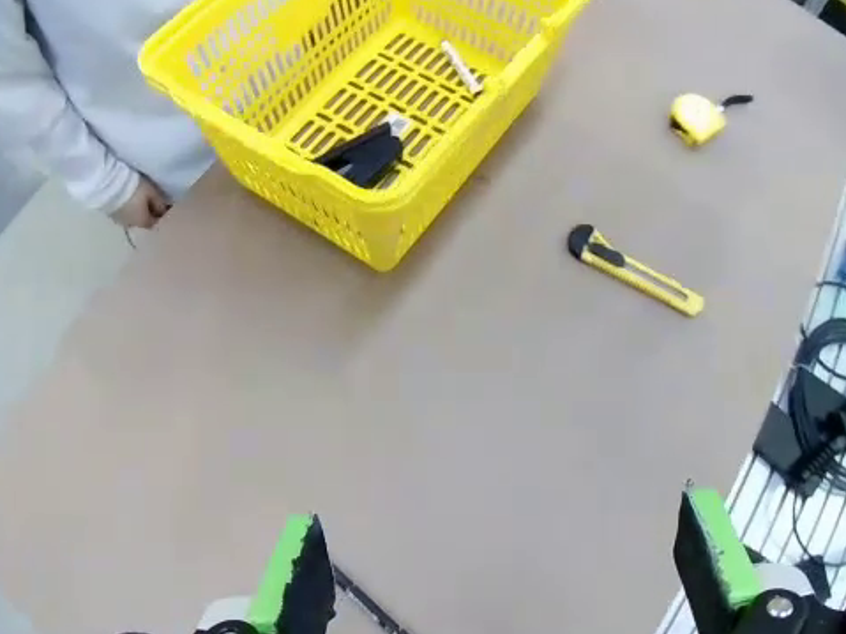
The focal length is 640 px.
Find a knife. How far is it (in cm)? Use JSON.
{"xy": [636, 267], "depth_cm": 59.4}
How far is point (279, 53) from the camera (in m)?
0.554
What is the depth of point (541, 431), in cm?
54.1
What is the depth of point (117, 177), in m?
0.734
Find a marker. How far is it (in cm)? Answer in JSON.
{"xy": [460, 66], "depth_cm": 65.4}
